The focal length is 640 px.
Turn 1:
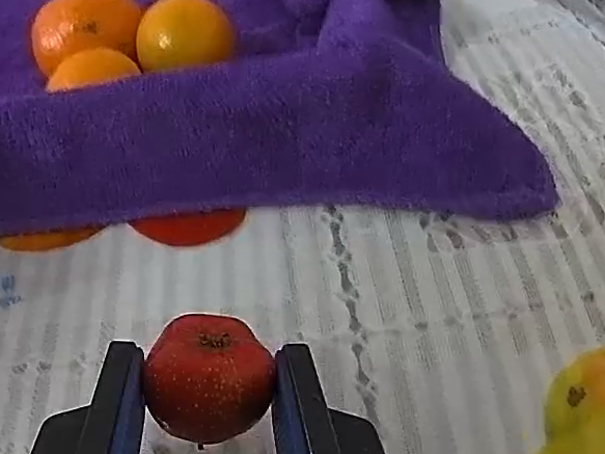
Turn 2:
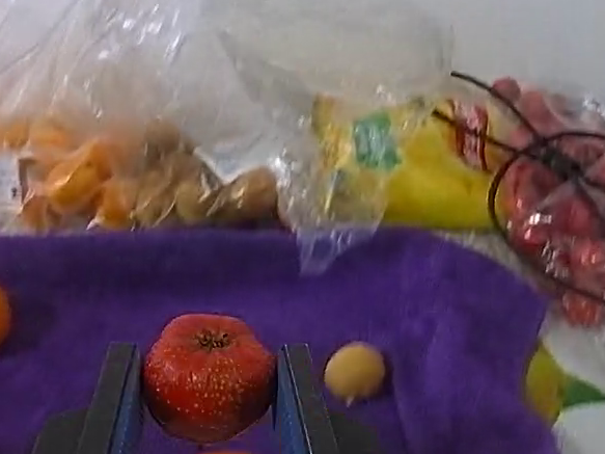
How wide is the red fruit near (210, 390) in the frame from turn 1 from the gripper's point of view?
approx. 2 cm
